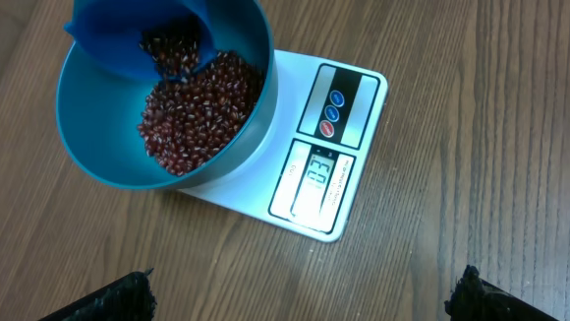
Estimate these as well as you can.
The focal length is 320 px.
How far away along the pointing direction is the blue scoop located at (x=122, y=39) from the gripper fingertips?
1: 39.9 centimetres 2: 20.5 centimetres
2
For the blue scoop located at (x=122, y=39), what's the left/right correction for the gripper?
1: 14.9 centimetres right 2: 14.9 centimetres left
2
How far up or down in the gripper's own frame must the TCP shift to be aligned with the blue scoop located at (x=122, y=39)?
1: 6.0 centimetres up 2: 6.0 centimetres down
1
